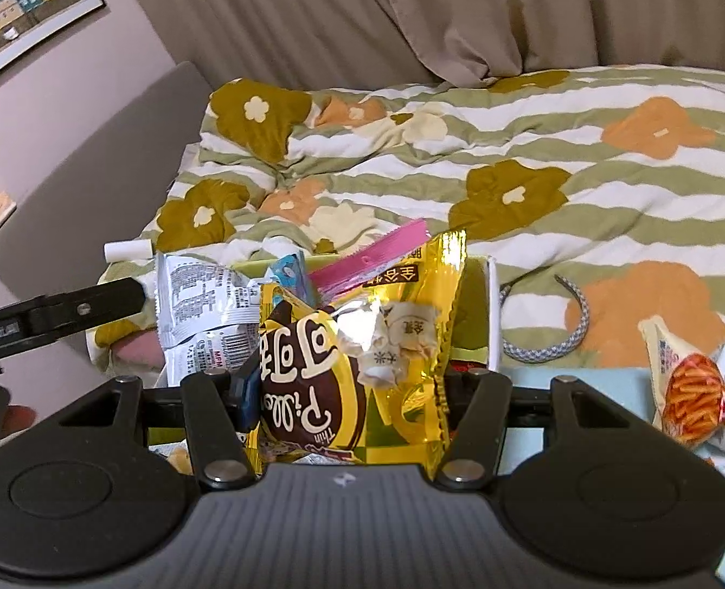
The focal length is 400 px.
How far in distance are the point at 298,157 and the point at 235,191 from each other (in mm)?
197

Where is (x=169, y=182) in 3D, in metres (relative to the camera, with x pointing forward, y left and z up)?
(1.211, 0.646, 0.369)

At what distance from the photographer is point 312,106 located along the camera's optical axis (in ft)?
3.487

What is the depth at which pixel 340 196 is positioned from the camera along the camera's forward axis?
944 mm

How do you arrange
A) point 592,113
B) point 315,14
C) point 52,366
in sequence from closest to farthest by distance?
1. point 592,113
2. point 52,366
3. point 315,14

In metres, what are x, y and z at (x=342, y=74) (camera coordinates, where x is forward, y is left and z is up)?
(1.302, 0.064, 0.789)

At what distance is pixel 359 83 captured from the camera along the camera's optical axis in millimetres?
1315

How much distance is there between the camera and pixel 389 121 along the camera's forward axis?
3.164ft

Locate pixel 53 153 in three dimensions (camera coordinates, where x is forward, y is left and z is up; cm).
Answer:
(92.7, 95.8, 41.8)

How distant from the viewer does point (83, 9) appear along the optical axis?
887 millimetres

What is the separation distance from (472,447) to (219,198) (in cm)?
106.1

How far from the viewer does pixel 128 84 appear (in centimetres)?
115.3

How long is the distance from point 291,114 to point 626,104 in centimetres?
88.7

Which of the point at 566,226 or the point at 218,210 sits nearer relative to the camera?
the point at 566,226

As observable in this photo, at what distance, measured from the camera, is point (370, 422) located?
0.099 meters

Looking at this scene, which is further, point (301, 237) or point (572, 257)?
point (301, 237)

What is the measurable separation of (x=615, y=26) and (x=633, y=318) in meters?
0.985

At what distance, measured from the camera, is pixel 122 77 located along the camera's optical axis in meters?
1.121

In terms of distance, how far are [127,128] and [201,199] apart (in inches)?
17.22

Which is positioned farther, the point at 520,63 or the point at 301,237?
the point at 520,63

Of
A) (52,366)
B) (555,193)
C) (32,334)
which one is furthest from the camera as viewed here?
(52,366)

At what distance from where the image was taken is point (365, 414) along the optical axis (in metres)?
0.100

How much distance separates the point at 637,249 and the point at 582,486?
2.162 feet
